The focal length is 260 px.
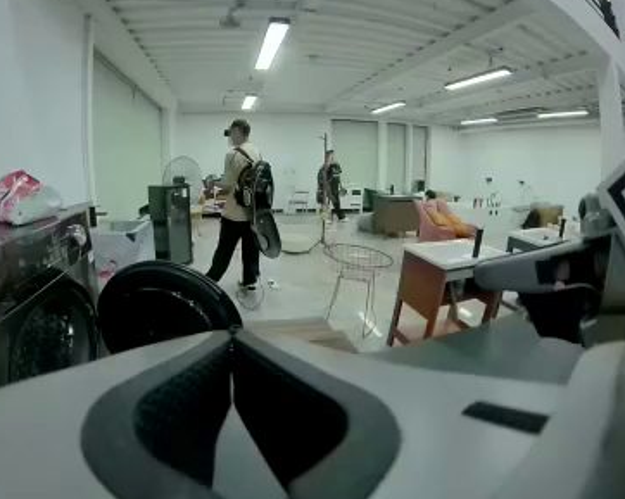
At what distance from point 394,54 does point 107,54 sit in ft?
12.45

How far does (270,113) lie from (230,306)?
4.93 meters

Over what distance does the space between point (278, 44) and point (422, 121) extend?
167.20 inches

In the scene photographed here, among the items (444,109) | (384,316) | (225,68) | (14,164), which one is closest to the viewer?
(14,164)

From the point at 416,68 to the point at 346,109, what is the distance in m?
1.84

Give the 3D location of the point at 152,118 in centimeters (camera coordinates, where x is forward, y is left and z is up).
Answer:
(373.0, 281.2, 240.0)

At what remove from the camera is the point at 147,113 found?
134.83 inches

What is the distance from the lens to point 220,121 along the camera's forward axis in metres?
4.39

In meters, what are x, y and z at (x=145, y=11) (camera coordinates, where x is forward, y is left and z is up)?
(1.520, 1.450, 2.324)

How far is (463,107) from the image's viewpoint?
16.743 feet

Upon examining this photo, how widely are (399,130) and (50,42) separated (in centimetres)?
588.7

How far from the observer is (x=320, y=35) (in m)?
2.62

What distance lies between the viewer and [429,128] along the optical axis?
17.854 feet

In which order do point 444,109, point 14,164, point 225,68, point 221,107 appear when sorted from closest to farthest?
1. point 14,164
2. point 225,68
3. point 221,107
4. point 444,109

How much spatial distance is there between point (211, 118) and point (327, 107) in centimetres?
232.4

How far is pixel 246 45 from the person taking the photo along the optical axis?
8.814 ft

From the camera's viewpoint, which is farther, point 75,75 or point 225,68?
point 225,68

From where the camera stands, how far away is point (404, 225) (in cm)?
485.1

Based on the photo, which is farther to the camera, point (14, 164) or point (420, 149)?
point (420, 149)

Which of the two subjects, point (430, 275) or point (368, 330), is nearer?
point (430, 275)

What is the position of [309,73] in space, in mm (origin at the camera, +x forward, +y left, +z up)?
(3874, -115, 2931)

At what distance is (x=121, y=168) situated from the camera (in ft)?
8.23

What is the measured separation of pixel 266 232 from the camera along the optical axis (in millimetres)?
2341
